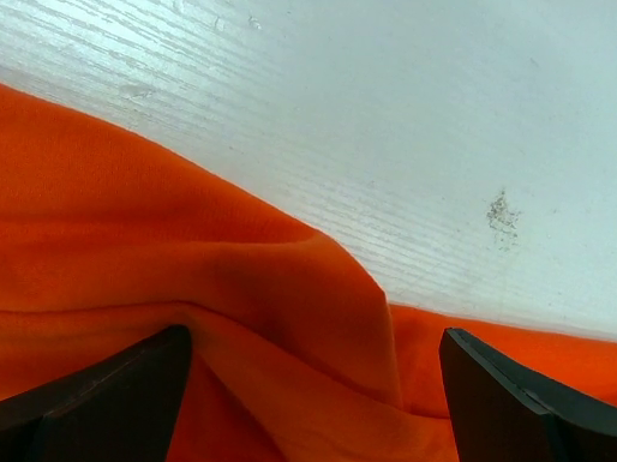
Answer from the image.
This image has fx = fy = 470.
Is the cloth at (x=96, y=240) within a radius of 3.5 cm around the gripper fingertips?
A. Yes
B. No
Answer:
B.
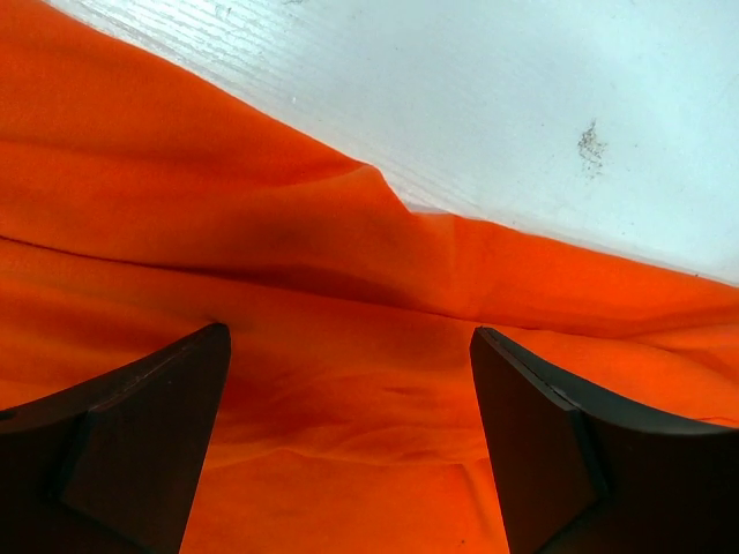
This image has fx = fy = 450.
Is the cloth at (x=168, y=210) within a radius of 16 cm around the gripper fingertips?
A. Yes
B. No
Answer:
A.
